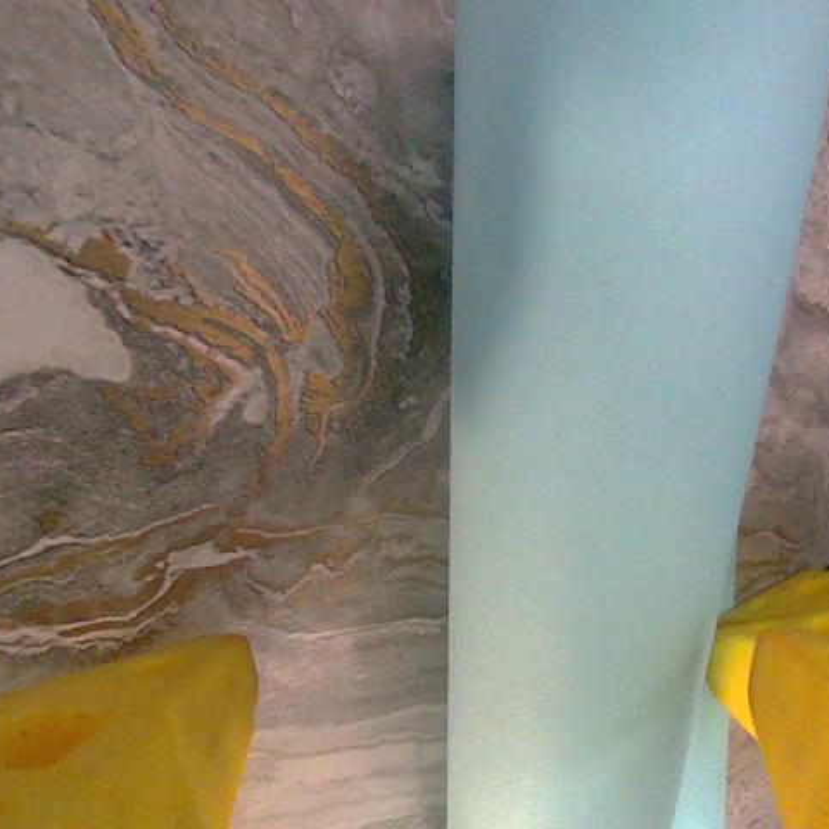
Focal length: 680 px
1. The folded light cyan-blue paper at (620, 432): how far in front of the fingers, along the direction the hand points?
Approx. 13 millimeters.
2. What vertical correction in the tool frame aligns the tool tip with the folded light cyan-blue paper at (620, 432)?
It's 30 millimeters up.
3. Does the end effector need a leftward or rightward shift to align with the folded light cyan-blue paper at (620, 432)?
Right, no doubt.
